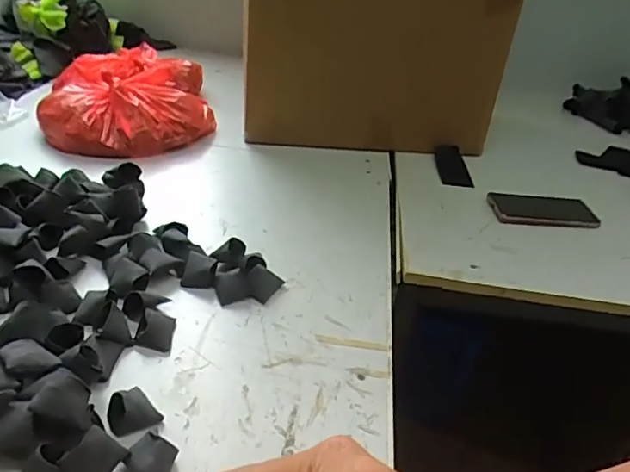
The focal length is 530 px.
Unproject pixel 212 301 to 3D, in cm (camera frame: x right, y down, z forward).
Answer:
(-11.8, 7.5, 60.8)

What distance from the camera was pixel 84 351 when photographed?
48.7 cm

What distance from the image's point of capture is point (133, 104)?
870 millimetres

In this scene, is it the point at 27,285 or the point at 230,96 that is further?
the point at 230,96

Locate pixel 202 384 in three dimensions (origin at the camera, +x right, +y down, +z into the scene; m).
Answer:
(-0.107, 0.142, 0.505)

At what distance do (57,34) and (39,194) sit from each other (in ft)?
2.120

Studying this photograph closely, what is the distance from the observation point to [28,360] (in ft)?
1.494

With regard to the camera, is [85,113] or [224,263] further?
[85,113]

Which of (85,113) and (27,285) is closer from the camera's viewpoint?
(27,285)

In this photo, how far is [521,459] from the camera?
3.782ft

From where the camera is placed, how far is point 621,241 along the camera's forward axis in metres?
0.793

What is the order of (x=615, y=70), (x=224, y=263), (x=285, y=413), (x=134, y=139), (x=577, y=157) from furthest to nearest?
(x=615, y=70)
(x=577, y=157)
(x=134, y=139)
(x=224, y=263)
(x=285, y=413)

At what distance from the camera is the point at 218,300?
0.605 metres

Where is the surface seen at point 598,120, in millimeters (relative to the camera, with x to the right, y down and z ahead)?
(632, -258, 1178)

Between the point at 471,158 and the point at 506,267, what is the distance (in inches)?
12.71

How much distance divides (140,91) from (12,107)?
25.0cm

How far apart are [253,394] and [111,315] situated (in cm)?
16.2

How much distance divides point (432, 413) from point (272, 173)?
61.2 centimetres

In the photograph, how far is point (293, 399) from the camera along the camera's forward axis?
502 mm

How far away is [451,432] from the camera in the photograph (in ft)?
3.770

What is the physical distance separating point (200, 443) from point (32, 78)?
929 mm

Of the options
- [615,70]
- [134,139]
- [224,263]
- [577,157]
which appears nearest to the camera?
[224,263]

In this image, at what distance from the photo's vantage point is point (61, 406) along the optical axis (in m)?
0.418
